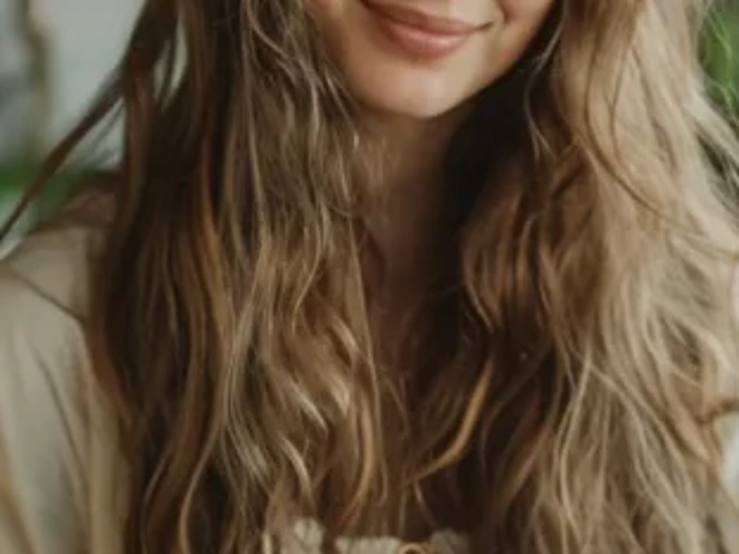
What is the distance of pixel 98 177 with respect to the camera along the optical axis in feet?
4.98

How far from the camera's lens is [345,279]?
1.45 m

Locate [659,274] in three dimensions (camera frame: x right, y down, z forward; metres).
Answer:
(0.17, 0.00, 1.50)

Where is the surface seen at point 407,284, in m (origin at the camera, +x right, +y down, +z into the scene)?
(0.02, 0.00, 1.53)

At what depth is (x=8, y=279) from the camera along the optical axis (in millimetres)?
1423

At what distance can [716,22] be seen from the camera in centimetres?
204

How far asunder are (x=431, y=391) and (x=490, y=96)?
0.19m

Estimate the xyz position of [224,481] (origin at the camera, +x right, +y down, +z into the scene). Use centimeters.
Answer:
(-8, 11, 140)

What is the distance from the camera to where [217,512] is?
1.41m

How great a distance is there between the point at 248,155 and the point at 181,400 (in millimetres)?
143

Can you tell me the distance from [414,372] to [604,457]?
0.14 m

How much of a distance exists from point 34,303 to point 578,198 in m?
0.32

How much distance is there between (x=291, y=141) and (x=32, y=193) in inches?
6.7

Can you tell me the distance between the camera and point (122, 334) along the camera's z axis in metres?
1.42

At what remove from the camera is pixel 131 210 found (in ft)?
4.74

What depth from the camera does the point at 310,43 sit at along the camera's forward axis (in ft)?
4.64

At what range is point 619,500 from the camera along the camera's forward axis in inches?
56.7

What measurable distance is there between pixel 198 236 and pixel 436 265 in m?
0.18
